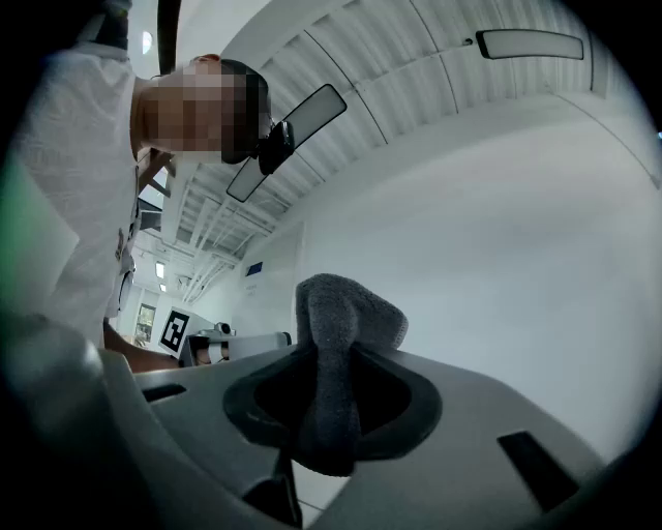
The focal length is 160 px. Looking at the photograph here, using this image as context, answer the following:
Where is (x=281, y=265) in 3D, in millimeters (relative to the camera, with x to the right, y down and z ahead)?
(-435, 1, 1285)

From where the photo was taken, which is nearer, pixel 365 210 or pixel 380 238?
pixel 380 238

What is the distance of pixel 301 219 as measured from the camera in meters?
1.429

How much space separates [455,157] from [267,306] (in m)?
1.682

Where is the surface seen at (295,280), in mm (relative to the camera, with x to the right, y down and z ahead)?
(-280, 108, 1131)

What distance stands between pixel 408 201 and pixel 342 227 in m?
0.445

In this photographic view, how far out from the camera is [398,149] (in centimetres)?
99.5

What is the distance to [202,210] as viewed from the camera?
53.53 inches

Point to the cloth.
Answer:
[336,356]

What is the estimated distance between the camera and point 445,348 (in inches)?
18.79

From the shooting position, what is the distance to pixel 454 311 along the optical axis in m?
0.504

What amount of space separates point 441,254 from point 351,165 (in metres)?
1.152

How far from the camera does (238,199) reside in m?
1.209

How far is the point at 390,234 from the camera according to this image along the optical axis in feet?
2.624

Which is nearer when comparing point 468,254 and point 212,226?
point 468,254

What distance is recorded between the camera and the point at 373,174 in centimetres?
105.5

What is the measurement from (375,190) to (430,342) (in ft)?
3.069

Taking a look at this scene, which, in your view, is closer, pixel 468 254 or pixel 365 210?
pixel 468 254
